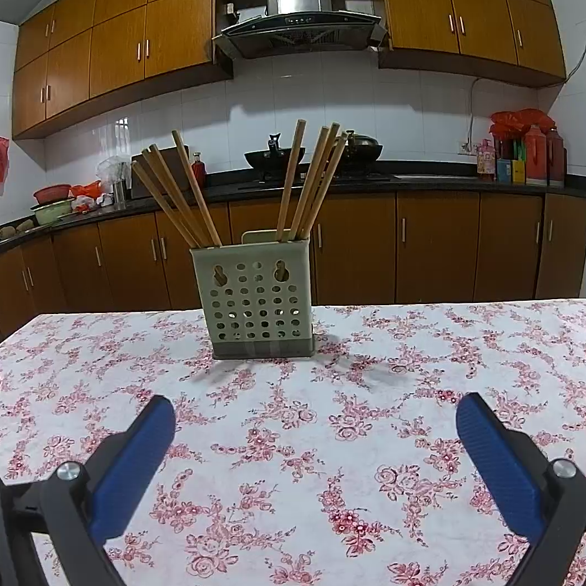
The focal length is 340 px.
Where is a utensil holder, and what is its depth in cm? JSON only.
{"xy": [254, 286], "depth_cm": 36.8}
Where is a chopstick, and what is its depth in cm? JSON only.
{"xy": [217, 238], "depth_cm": 34.4}
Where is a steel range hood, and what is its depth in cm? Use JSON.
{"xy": [301, 21], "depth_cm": 120.3}
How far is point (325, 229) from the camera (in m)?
1.480
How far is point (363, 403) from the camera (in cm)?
31.8
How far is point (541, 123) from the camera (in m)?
1.459
